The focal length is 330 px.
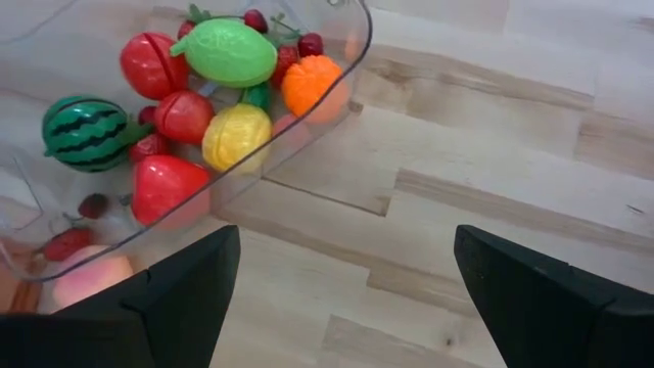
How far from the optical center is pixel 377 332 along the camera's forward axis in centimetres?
26.5

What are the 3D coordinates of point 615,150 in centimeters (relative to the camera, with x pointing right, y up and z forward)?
(22.9, 2.5, 26.1)

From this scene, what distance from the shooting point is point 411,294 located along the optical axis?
266 millimetres

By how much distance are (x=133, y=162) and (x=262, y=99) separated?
119 millimetres

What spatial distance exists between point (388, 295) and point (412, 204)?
0.249 ft

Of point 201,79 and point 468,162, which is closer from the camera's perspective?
point 468,162

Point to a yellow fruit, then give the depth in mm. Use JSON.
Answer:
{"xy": [237, 137], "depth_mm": 247}

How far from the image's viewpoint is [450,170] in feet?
0.897

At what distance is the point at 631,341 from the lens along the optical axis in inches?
2.15

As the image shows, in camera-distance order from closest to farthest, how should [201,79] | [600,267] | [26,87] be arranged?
[600,267]
[201,79]
[26,87]

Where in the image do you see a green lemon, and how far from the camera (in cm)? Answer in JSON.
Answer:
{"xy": [230, 51], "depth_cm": 23.9}

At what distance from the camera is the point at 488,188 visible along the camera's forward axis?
269 millimetres

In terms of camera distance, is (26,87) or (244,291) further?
(26,87)

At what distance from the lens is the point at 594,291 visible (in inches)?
2.54

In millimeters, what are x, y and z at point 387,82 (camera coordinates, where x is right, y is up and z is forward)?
(53, 87, 287)

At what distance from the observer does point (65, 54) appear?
32.4 cm

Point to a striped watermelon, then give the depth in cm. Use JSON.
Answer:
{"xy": [84, 133], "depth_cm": 24.8}

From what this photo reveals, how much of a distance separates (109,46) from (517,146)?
0.383 metres

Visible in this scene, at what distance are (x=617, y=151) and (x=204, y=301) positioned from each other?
32.1 centimetres

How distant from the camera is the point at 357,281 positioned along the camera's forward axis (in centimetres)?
27.1
